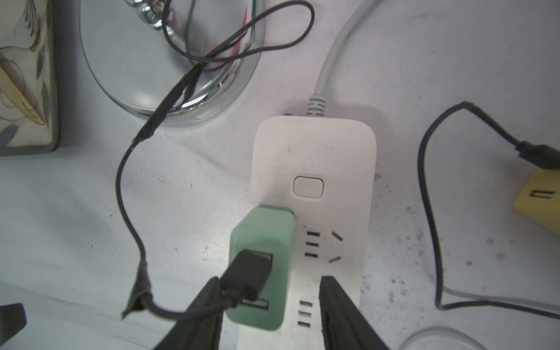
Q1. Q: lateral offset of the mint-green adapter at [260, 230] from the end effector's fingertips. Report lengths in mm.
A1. left by 7

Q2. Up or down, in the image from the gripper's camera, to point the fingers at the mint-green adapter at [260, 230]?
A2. up

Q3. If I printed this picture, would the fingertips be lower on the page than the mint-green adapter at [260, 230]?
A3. yes

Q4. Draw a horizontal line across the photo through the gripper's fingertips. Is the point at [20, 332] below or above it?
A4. below

